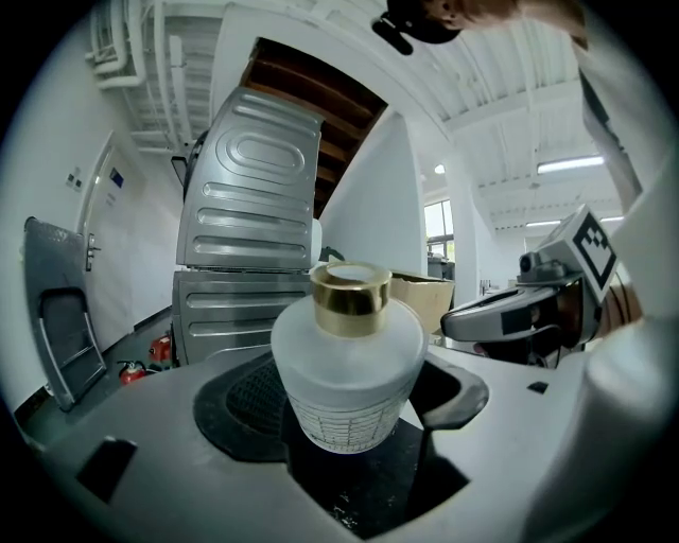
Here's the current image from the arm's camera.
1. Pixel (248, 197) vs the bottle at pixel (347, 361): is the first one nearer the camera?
No.
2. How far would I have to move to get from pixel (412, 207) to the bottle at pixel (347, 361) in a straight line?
1.27 m.
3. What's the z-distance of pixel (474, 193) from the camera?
2.37 m.
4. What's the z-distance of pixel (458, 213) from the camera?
1.49 m.
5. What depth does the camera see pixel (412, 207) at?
1.10 m.
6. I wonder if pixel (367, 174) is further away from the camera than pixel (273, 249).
Yes.
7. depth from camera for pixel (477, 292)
1.37 m.
